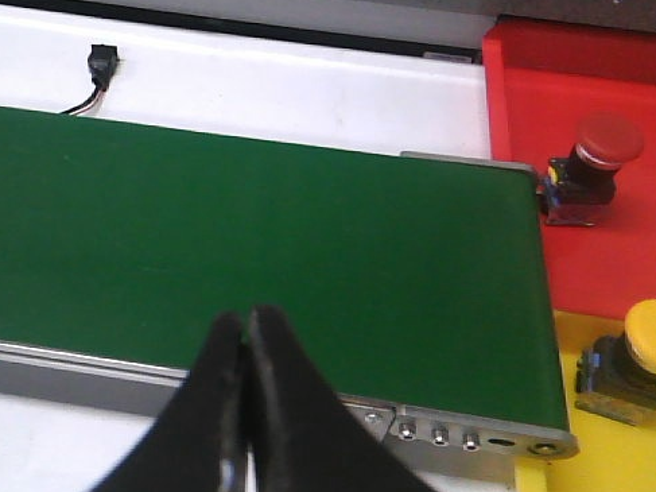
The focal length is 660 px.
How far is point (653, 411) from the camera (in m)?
0.331
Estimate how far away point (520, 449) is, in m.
0.294
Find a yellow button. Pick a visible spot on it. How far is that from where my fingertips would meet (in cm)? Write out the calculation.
Where the fingertips would meet: at (253, 362), depth ≈ 11.7 cm
Yellow button: at (651, 321), depth ≈ 31.2 cm
Forward = object depth - fingertip depth = 31.2 - 11.7 = 19.5 cm
Right of the fingertips ≈ 18.7 cm
Down from the fingertips ≈ 3.3 cm
Distance = √(forward² + right² + down²) = √(19.5² + 18.7² + 3.3²) = 27.2 cm
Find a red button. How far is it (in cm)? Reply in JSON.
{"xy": [609, 136], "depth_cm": 37.8}
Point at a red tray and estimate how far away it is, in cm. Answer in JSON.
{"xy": [555, 74], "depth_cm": 51.2}
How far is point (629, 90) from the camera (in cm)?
50.3
